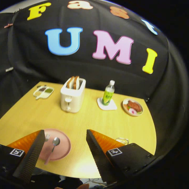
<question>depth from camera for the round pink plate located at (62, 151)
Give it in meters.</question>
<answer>0.291 metres</answer>
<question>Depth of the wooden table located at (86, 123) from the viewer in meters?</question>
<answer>0.476 metres</answer>
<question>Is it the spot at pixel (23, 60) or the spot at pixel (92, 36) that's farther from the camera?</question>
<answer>the spot at pixel (23, 60)</answer>
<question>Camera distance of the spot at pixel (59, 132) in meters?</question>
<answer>0.371 metres</answer>
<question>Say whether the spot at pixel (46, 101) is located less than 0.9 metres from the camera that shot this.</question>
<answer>yes</answer>
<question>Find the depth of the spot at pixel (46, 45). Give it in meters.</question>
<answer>0.573 metres</answer>
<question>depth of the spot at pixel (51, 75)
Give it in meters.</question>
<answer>0.778 metres</answer>
